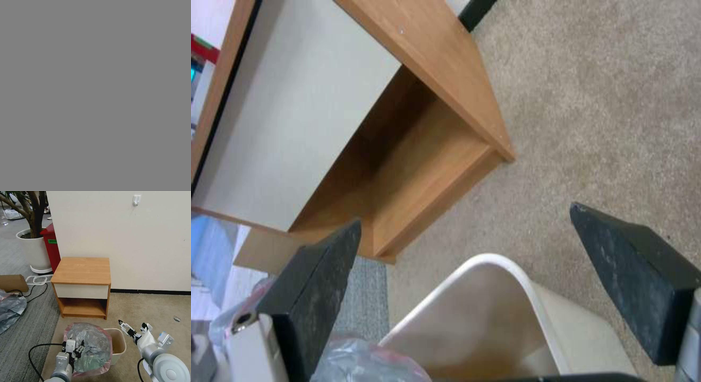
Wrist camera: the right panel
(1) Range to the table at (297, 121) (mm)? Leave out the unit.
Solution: 380
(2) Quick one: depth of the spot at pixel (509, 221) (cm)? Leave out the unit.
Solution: 51.2
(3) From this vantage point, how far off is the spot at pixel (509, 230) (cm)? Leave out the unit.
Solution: 50.7
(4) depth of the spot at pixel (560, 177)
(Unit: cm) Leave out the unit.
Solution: 46.5
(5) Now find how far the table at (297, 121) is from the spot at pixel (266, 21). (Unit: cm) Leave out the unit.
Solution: 11.8
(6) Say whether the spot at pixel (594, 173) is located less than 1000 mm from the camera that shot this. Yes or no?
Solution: yes
